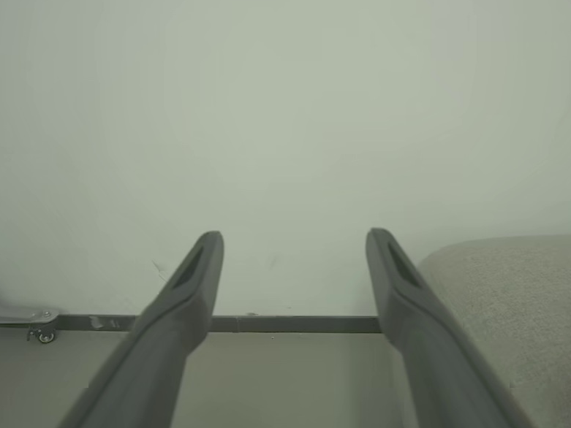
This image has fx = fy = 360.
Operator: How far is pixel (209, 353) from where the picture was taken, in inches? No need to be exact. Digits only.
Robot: 33
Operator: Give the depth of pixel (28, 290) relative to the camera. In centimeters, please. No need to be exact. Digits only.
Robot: 91
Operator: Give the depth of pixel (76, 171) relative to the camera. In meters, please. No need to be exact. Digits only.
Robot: 0.77
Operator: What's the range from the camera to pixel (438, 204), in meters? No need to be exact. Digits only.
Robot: 0.72
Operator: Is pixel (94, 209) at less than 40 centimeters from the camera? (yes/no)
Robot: No.
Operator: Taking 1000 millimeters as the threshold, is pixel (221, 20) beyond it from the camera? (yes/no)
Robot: No.
